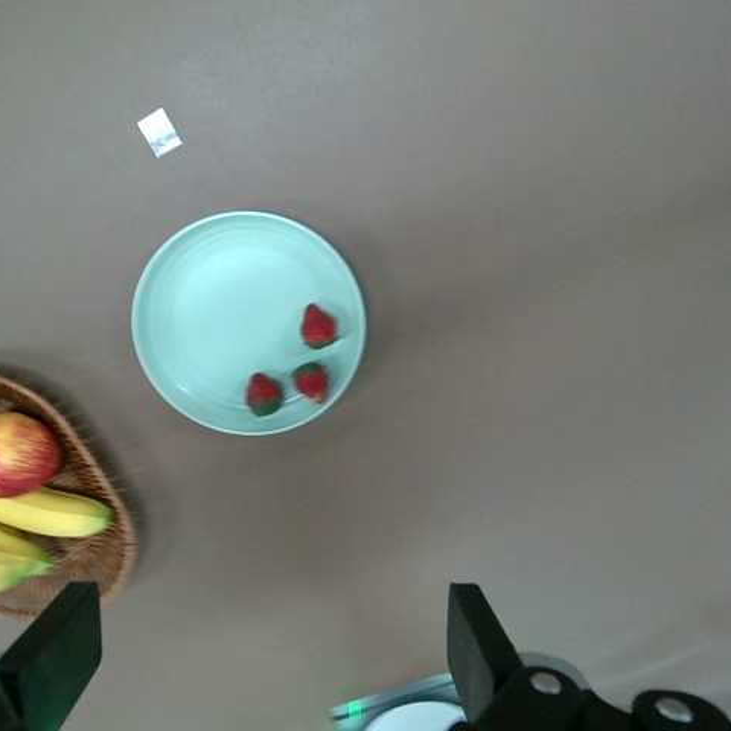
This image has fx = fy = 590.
fingertips to the plate @ column 209, row 303 under 70 centimetres? Answer: Yes.
Say whether I should move up or down, in my camera's view, to point at the strawberries @ column 265, row 395. Answer: Up.
How far must the arm move sideways so the gripper is aligned with the strawberries @ column 265, row 395 in cm? Round it. Say it as you would aloud. Answer: Left three centimetres.
Where along the depth axis is the strawberries @ column 265, row 395, counting from the camera in cm? Round it. Say it as you would aloud. Answer: Fifty-two centimetres.
